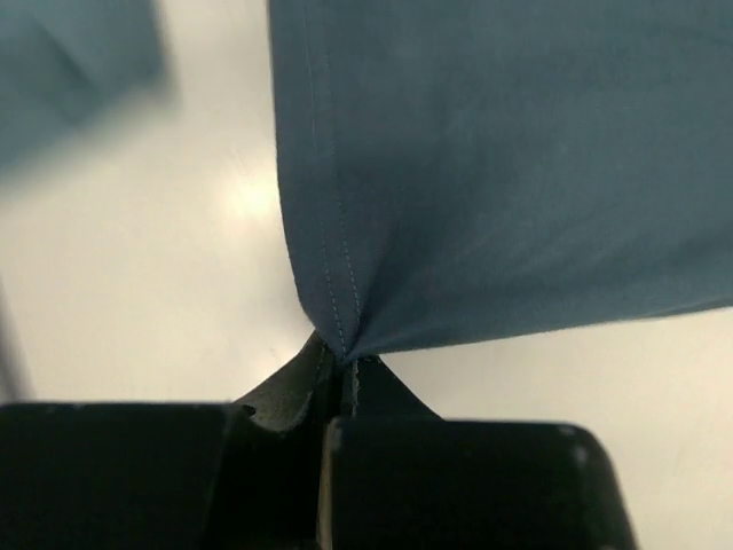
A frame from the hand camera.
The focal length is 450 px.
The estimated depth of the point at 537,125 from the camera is 21 centimetres.
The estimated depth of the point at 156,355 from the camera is 27 centimetres.
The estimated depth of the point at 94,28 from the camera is 22 centimetres.
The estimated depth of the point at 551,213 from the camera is 22 centimetres.
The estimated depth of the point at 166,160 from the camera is 25 centimetres.
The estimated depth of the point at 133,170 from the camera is 25 centimetres.
